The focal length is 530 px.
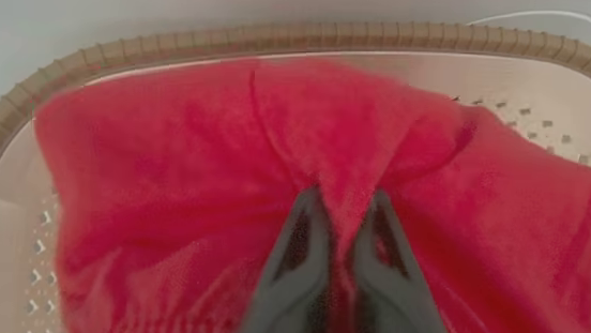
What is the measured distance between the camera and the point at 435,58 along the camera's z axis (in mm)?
223

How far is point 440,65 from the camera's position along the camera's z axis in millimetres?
224

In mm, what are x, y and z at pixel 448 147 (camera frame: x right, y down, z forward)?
(32, -4, 107)

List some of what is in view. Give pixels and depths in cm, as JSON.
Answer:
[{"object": "basket", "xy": [318, 38], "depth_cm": 22.6}]

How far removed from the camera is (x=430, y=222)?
10.4 cm

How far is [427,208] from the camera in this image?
0.104m

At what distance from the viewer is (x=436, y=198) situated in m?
0.104

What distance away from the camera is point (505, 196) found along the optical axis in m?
0.106

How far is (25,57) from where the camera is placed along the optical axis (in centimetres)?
25.0

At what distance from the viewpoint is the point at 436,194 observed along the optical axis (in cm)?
10.4
